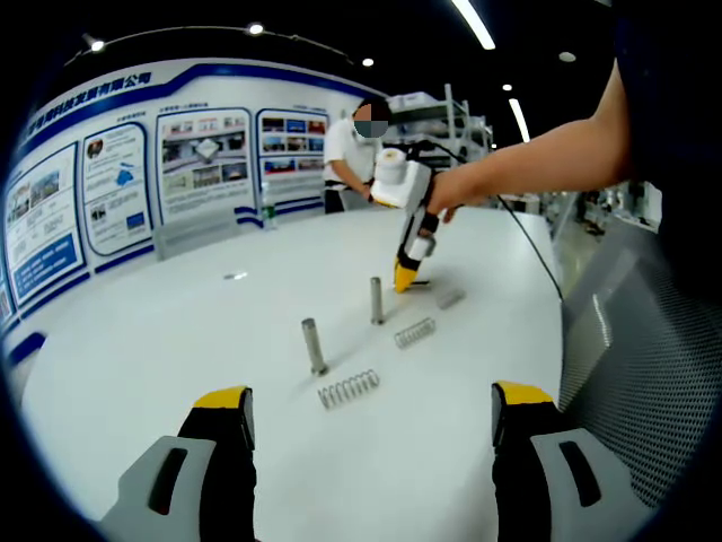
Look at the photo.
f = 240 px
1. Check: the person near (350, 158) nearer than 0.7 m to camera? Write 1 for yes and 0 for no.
0
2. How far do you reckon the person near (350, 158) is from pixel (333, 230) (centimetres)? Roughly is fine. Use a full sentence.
As the crow flies, the person near (350, 158) to pixel (333, 230) is 73 cm.
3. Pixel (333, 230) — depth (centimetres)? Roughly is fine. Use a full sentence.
From the viewpoint of this photo, pixel (333, 230) is 87 cm away.
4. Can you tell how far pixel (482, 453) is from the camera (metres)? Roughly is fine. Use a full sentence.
The distance from the camera to pixel (482, 453) is 0.12 m.
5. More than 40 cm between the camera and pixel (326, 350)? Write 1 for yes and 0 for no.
0
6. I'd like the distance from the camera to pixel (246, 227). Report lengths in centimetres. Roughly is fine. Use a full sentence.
The camera sees pixel (246, 227) at a depth of 208 cm.
